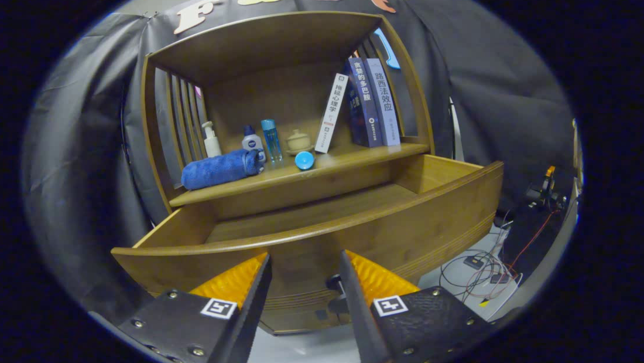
| the spot at pixel (157, 111) depth value (millimetres) | 517 |
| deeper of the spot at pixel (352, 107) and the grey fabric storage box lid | Grey fabric storage box lid not visible |
| depth at the small dark knob (millimetres) | 146 |
| the spot at pixel (322, 57) depth from viewpoint (millimetres) | 518 |
| the spot at pixel (288, 285) / the rolled blue towel at (221, 168) distance (millimetres) | 285 |
| the white pump bottle range from camera (millimetres) | 491 |
